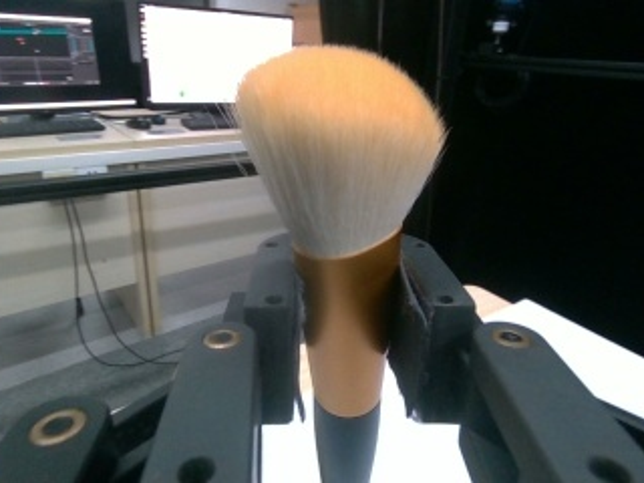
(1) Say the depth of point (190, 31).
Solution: 64.2 inches
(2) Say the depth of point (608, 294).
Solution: 50.1 inches
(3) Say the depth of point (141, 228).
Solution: 56.9 inches
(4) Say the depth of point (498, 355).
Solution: 2.7 inches
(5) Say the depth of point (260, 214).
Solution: 69.0 inches
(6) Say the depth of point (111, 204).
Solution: 53.2 inches
